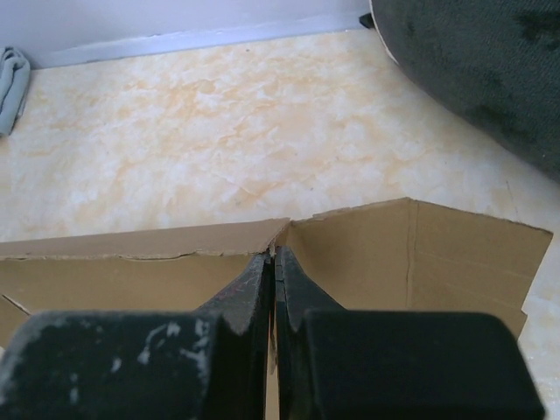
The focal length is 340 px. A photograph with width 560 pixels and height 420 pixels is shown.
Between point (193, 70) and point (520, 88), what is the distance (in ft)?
1.403

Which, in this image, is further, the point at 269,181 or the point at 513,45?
the point at 269,181

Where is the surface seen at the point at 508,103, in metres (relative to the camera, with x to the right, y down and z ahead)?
(0.163, -0.078, 0.242)

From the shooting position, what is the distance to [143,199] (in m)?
0.436

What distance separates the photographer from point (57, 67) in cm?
61.4

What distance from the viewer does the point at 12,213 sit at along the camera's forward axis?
48.9cm

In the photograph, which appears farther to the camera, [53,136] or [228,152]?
[53,136]

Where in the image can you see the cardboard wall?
(420, 254)

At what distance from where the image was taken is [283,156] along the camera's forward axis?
40.8cm

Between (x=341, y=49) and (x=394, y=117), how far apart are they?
0.134 m

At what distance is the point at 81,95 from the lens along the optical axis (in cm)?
56.0

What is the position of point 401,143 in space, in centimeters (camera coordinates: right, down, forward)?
(13.3, -7.6, 37.5)

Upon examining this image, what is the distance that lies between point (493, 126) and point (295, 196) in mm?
196

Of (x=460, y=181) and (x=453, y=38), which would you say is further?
(x=460, y=181)

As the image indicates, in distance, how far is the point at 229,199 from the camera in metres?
0.403

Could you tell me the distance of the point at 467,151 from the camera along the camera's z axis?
13.84 inches

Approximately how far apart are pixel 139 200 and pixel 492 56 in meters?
0.395

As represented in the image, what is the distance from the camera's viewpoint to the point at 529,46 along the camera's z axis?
0.208 meters
